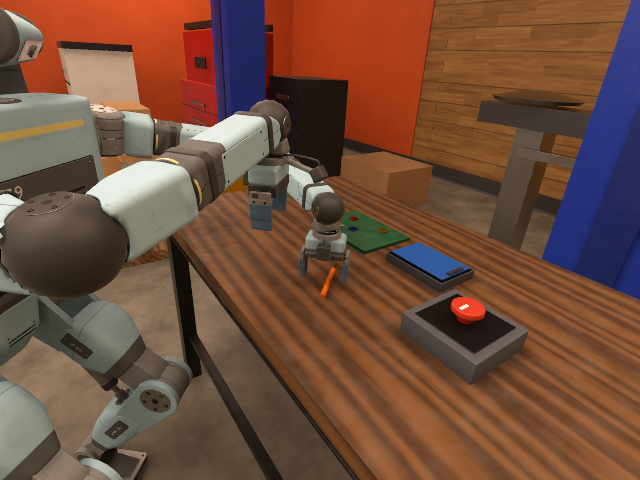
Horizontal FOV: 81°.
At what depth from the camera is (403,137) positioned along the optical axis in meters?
5.451

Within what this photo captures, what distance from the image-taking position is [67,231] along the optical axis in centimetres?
32.2

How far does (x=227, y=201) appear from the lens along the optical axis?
1484mm

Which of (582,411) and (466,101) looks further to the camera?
(466,101)

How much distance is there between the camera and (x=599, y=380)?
2.333ft

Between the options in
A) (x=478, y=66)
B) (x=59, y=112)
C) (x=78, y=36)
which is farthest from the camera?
(x=78, y=36)

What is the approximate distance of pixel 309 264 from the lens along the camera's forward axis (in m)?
1.060

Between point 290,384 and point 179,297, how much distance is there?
99.4 cm

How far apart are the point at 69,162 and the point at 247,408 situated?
124.9cm

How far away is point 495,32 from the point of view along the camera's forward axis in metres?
4.097

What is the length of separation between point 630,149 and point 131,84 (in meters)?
5.404

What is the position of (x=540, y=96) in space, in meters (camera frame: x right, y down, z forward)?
(1.173, -0.763, 1.988)

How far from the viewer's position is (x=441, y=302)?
0.827 meters

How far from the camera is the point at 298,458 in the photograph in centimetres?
142.7

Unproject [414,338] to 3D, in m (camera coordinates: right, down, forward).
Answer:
(0.197, 0.205, 0.779)

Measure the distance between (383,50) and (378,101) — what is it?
0.695 meters

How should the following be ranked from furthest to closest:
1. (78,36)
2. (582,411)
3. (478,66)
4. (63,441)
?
(78,36) > (478,66) > (63,441) > (582,411)

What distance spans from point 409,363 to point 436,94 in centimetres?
485.0

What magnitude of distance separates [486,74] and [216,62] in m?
2.985

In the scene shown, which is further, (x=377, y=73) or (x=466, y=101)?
(x=377, y=73)

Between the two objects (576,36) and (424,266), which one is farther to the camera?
(576,36)

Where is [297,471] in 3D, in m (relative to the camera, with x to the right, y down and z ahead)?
(-0.083, 0.856, 1.382)

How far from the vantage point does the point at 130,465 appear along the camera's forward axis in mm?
1342
